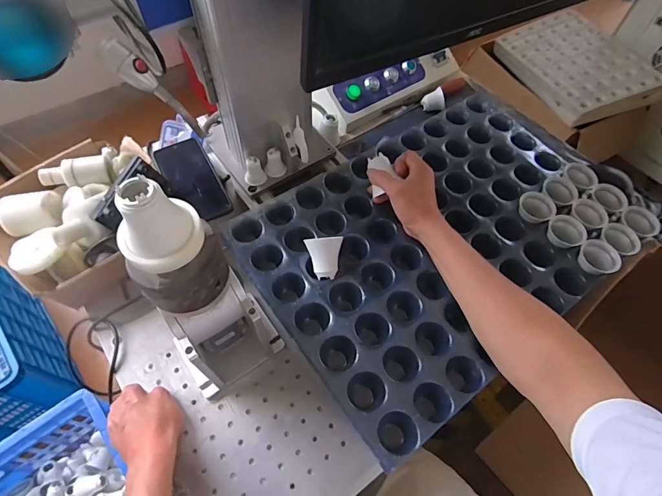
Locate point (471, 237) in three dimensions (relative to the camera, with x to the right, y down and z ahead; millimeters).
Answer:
(207, -15, 568)

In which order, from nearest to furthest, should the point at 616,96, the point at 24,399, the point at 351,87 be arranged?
the point at 351,87, the point at 24,399, the point at 616,96

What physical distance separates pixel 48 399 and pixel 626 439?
4.336 feet

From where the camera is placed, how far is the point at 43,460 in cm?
91.5

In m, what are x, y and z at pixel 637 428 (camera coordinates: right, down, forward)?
(0.242, 0.143, 0.305)

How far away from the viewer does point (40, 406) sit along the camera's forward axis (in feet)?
3.516

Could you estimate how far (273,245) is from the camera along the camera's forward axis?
53.8cm

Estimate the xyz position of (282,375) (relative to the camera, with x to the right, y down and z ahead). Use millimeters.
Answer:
(-65, 169, 511)

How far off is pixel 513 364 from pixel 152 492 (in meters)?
0.396

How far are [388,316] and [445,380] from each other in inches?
3.94

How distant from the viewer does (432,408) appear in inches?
18.32

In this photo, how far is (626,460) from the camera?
11.45 inches

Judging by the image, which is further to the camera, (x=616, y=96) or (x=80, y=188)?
(x=616, y=96)

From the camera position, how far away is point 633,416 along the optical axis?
0.318 metres

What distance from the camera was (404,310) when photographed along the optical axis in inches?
21.05

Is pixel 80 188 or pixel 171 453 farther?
pixel 80 188

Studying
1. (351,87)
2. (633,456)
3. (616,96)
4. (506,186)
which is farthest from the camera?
(616,96)

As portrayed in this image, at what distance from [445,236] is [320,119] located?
1.167 feet

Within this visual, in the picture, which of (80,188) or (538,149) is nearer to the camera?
(80,188)

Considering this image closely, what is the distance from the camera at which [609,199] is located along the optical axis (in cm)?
62.0

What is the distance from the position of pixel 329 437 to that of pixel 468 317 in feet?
0.747

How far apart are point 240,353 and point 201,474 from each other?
0.142 m

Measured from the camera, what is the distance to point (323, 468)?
0.458 m
